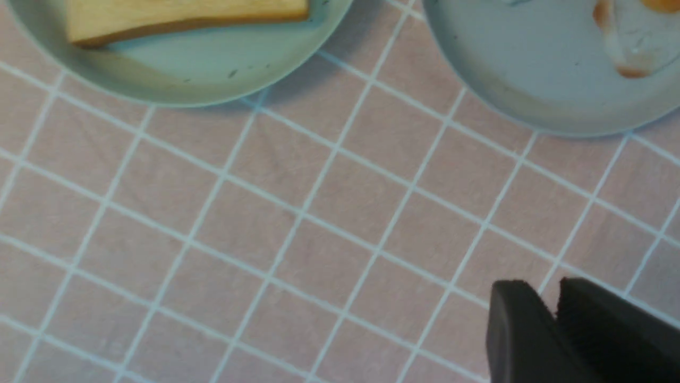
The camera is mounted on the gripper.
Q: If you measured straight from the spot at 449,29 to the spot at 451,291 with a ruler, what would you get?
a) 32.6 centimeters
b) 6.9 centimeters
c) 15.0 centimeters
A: c
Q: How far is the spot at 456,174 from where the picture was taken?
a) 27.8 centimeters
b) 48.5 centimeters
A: a
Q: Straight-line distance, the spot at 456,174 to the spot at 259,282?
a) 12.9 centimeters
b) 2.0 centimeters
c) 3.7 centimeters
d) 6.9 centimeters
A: a
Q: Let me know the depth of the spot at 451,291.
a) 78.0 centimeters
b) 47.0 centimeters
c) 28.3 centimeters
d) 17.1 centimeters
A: c
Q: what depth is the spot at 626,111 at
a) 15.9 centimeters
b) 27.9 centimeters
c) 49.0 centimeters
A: b
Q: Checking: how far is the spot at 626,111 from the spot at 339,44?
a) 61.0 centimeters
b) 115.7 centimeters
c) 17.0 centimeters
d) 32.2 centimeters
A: c
